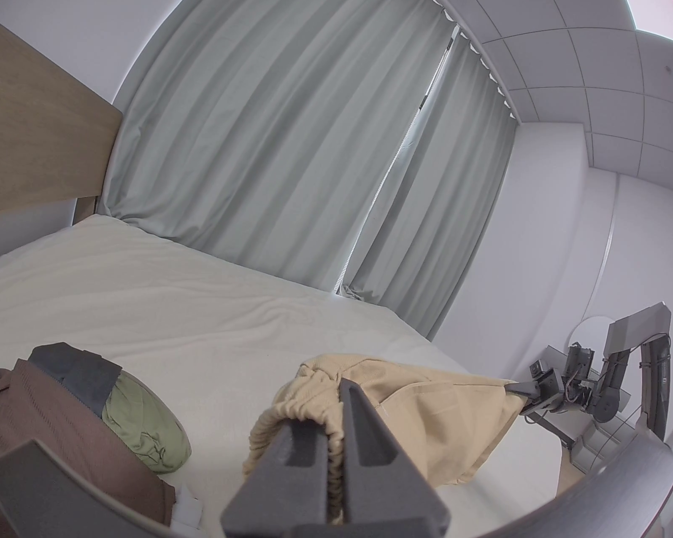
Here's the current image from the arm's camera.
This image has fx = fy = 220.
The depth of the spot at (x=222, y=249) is one thousand forty-two millimetres.
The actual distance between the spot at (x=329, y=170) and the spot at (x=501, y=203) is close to one thousand nine hundred fourteen millimetres.
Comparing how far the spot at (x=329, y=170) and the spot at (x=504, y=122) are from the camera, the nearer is the spot at (x=329, y=170).
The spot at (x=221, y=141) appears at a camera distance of eight hundred sixty-three millimetres.
